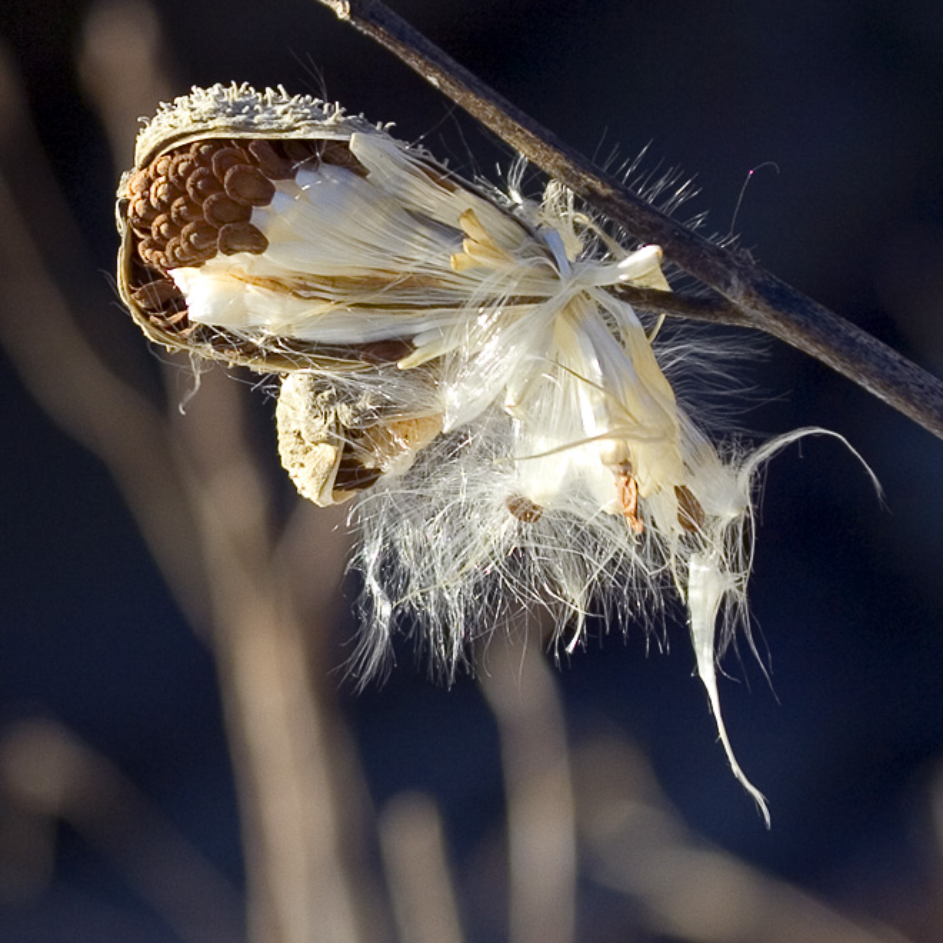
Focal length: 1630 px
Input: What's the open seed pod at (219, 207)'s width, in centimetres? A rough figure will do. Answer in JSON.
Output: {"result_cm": 3}
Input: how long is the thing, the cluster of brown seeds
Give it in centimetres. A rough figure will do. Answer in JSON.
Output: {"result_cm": 3}
